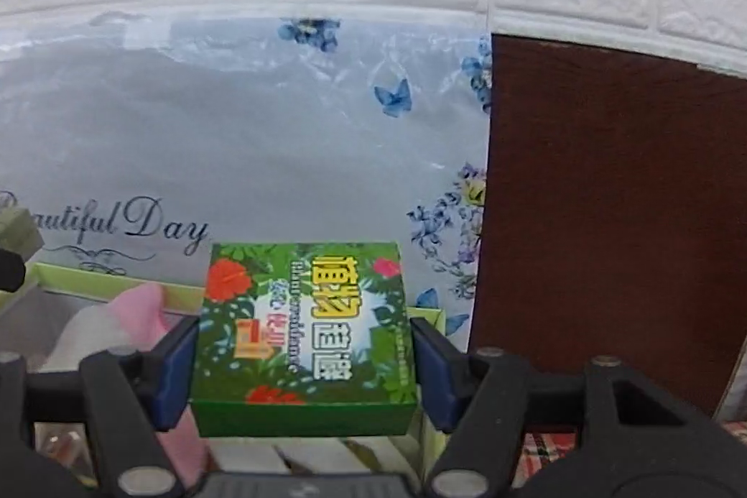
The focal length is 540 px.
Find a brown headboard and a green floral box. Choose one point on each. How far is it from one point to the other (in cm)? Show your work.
Brown headboard: pixel (638, 195), depth ≈ 25.2 cm
Green floral box: pixel (302, 340), depth ≈ 12.7 cm
Offset across the image ≈ 18.8 cm
Depth offset = 25.2 − 12.7 = 12.5 cm
Total distance = √(offset across the image² + depth offset²) = √(18.8² + 12.5²) = 22.6 cm
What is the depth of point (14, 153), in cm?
31.8
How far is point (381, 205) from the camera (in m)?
0.281
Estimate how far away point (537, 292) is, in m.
0.281
